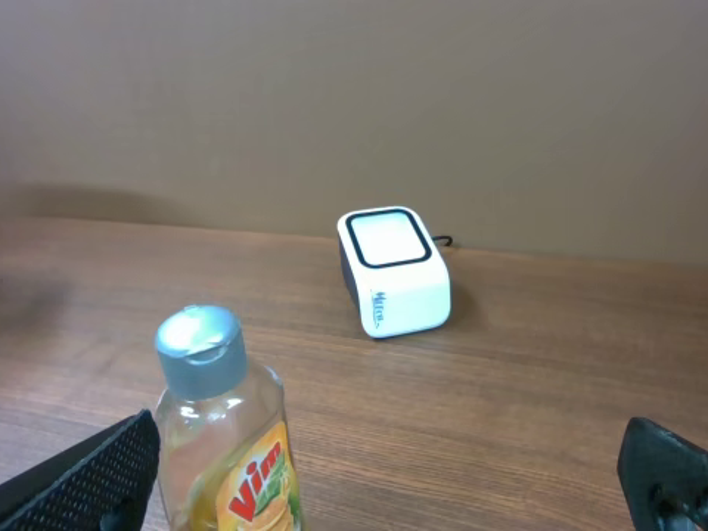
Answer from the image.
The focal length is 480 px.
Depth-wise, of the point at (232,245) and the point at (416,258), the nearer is the point at (416,258).
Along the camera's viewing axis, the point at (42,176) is 820 mm out.
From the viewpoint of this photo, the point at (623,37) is 472 mm away.
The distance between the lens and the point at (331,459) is 328 mm.
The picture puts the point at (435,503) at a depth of 290 mm.
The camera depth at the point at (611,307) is 475 mm.
